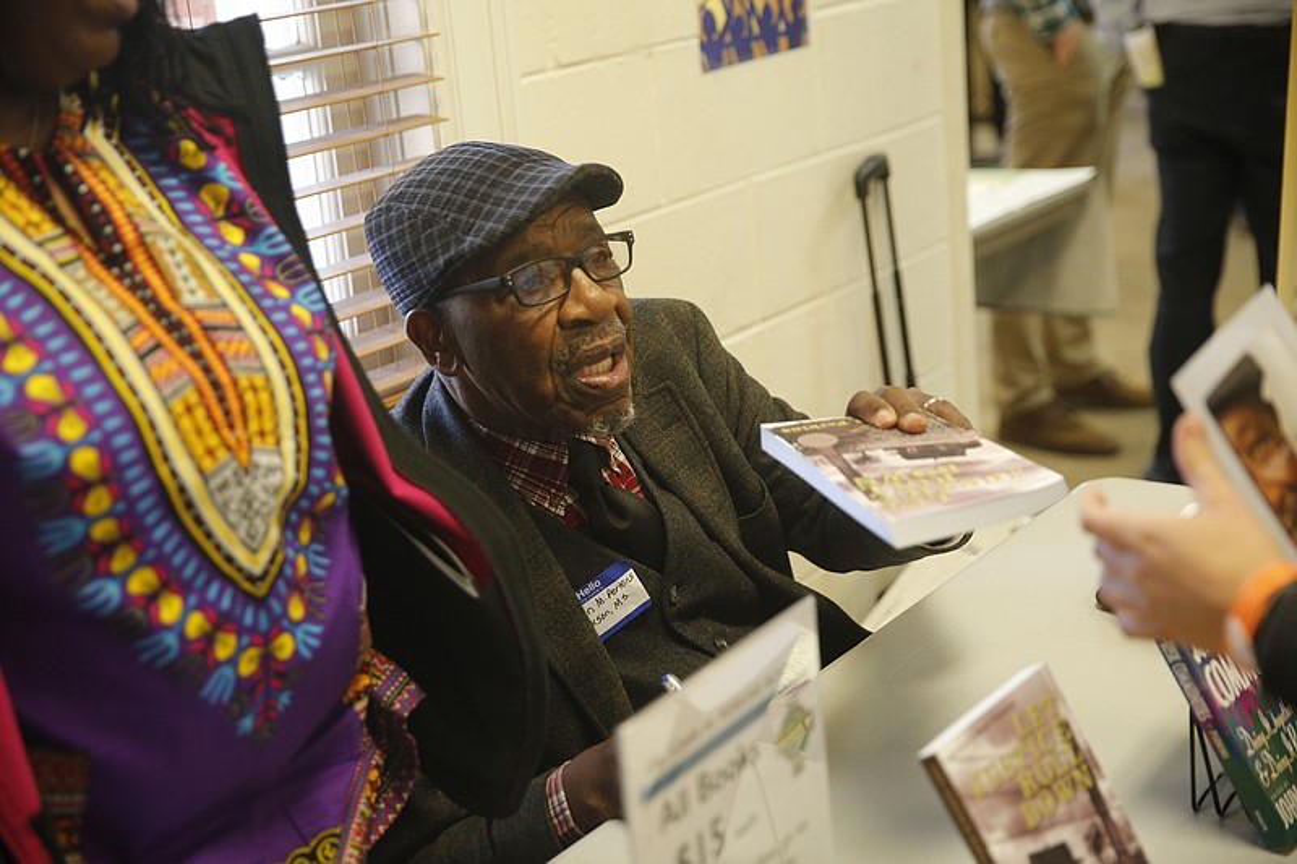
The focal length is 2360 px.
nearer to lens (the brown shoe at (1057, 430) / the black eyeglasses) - The black eyeglasses.
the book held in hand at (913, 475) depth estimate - 6.0ft.
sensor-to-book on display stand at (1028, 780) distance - 5.3ft.
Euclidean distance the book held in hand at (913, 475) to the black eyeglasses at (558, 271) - 1.4ft.
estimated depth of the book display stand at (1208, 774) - 5.9ft.
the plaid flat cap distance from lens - 6.9ft.
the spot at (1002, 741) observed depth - 5.2ft.
